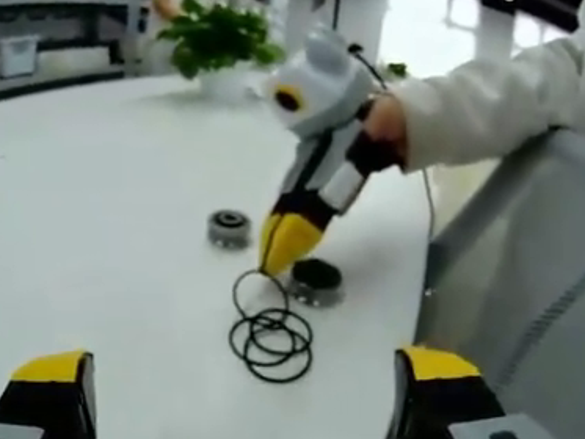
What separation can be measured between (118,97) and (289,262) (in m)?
0.852

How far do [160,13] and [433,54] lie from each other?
437.2cm

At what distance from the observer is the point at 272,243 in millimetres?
242

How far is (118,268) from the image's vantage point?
24.2 centimetres

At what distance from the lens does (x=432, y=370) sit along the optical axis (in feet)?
0.306

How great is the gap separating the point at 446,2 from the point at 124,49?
457.8 centimetres

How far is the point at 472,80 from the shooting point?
27.4cm

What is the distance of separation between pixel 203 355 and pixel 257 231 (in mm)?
161

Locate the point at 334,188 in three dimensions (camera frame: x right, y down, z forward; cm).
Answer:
(3.1, -2.2, 23.6)

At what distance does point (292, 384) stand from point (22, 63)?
2.483 m

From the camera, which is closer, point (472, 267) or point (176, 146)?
point (472, 267)

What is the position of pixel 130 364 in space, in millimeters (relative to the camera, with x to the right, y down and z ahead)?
(-95, 91, 172)

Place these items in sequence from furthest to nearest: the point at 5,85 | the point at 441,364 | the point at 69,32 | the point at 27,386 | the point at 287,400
the point at 69,32
the point at 5,85
the point at 287,400
the point at 441,364
the point at 27,386

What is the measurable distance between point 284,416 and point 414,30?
5388mm

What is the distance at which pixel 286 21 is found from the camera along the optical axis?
14.535 ft

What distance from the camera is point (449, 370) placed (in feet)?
0.300

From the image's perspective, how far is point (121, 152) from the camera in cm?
45.7

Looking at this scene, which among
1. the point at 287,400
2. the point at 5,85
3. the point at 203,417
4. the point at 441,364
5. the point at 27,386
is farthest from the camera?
the point at 5,85

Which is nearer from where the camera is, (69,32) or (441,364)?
(441,364)

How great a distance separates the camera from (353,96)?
0.803 feet

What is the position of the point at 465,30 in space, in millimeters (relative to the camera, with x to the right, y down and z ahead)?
(2752, -2746, 3966)

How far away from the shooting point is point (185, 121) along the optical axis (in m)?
0.662

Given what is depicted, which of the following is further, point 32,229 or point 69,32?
point 69,32
